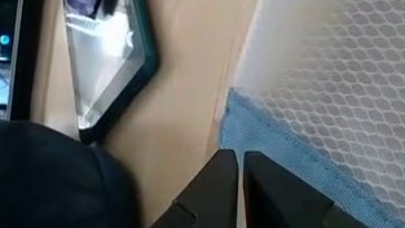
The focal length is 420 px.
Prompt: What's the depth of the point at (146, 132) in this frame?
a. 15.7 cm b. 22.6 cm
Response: b.

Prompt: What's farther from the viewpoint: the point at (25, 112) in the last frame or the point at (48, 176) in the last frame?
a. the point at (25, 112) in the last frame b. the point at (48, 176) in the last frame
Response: a.

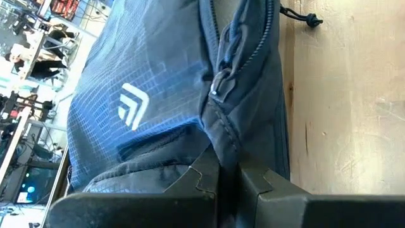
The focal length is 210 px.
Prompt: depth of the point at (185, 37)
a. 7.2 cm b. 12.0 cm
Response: b.

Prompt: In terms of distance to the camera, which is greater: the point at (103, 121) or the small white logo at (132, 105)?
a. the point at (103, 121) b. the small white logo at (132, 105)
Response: a.

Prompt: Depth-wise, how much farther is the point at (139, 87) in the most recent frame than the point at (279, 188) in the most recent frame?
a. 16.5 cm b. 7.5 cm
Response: b.

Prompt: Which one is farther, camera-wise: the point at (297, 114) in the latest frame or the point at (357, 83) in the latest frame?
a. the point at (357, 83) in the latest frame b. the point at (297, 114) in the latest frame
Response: b.

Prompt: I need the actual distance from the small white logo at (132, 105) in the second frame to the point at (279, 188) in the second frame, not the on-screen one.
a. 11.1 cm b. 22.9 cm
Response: a.

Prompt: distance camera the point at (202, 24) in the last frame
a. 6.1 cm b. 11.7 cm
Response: b.

